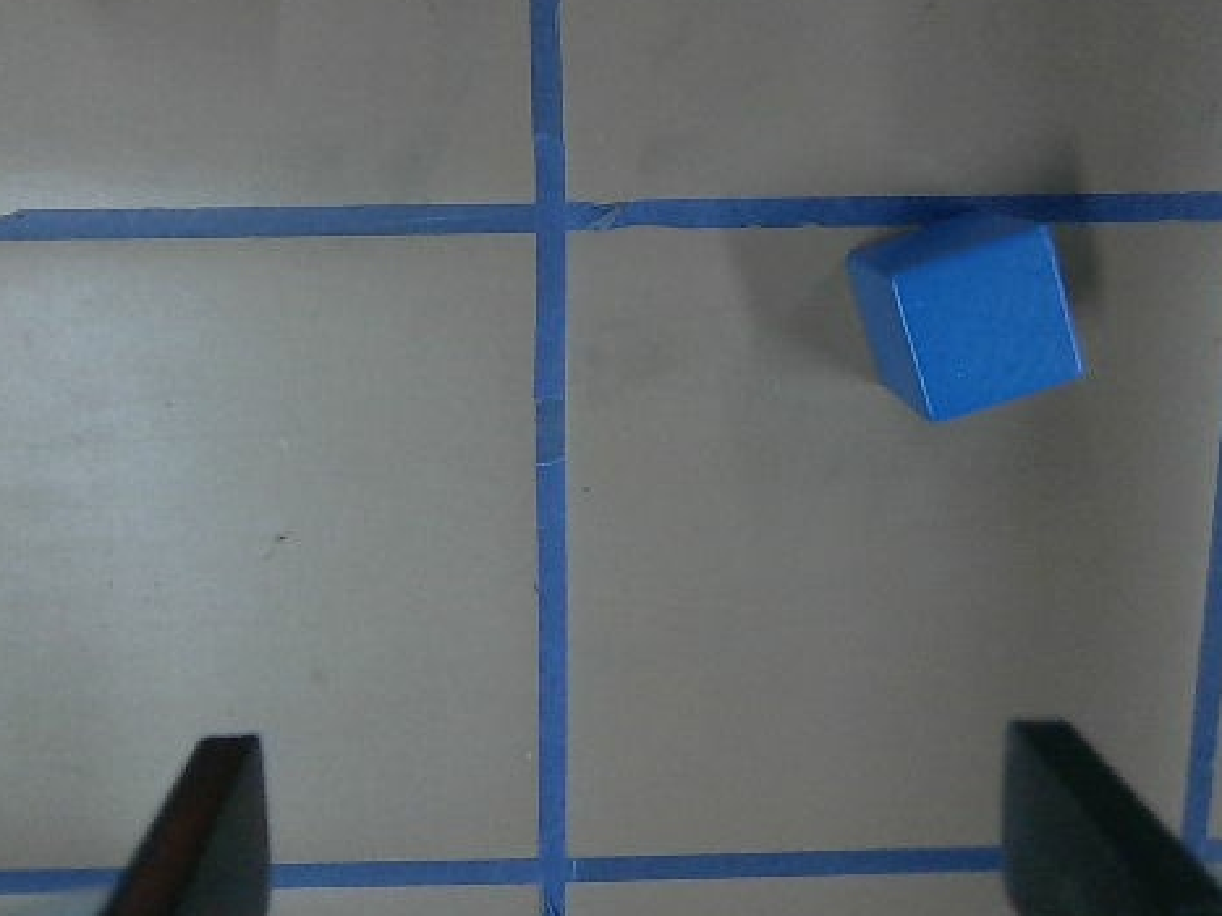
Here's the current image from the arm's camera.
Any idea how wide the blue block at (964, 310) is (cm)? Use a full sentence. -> The breadth of the blue block at (964, 310) is about 6.2 centimetres.
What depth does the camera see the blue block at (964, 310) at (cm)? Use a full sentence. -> The blue block at (964, 310) has a depth from the camera of 35.7 centimetres.
